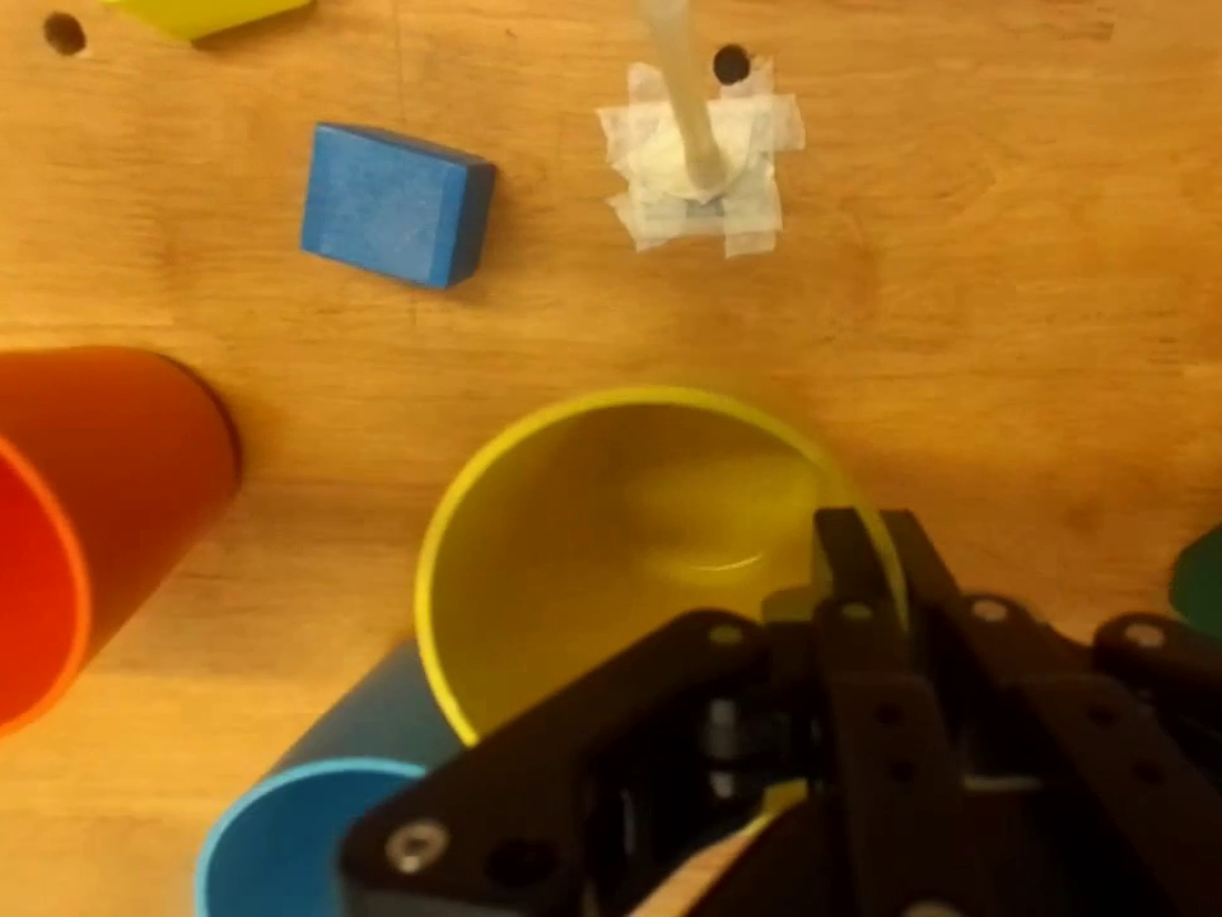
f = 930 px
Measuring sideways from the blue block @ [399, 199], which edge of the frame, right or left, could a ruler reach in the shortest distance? Left.
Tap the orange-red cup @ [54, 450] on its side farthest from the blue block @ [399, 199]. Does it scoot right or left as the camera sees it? Right.
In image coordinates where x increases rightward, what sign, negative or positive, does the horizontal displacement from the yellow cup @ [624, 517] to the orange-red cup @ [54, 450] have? Negative.
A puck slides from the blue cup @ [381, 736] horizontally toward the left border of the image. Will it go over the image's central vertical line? No.
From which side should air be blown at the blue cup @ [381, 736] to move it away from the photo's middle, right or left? Right.
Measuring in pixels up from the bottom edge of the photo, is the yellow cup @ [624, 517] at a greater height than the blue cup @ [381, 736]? Yes.
